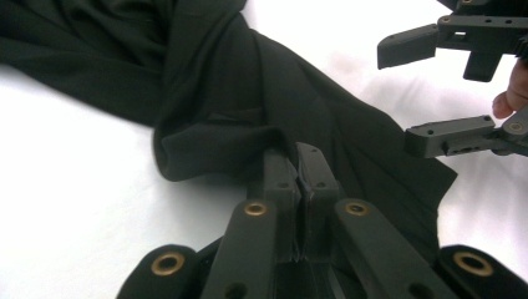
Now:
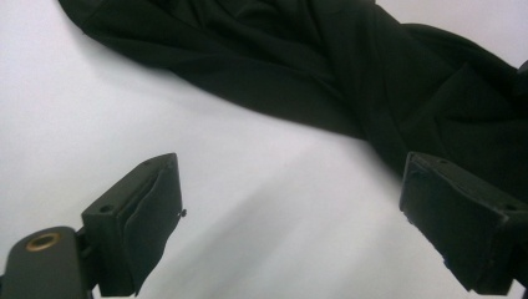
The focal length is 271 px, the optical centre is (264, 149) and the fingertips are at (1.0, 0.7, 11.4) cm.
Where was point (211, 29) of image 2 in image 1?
[76, 21]
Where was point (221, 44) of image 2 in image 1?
[83, 40]
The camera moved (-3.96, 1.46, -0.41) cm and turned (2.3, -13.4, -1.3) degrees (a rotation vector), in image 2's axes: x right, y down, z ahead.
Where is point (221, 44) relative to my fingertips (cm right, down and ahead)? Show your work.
Same point in image 1: (83, 40)
Lens distortion: small
With the camera's turn undone = (83, 40) rotated by (-2.3, 13.4, 1.3) degrees = (167, 61)
Disparity in x = 167 - 221 = -54 px
Pixels from centre = 167 - 264 = -97 px
Depth = (focal length * move right - pixels from centre * move ahead) / disparity = (271 * (-3.96) - (-97) * (-0.41)) / (-54) = (-1073.16 - 39.77) / (-54) = -1112.93 / (-54) = 20.6 cm
Right of the camera = (x - centre x) * depth / focal length = (221 - 264) * 20.6 / 271 = -3.3 cm
Down from the camera = (y - centre y) * depth / focal length = (44 - 149) * 20.6 / 271 = -8.0 cm
From the fingertips = (right, down, depth) - fingertips = (-3.3, -8.0, 20.6) - (1.0, 0.7, 11.4) = (-4.3, -8.7, 9.2) cm
Is that point where the fingertips would close? no
